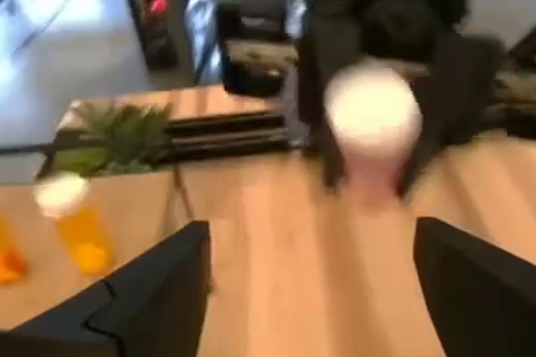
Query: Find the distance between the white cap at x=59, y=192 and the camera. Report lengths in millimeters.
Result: Roughly 247 millimeters from the viewpoint.
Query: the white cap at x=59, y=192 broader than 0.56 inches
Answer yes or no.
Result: yes
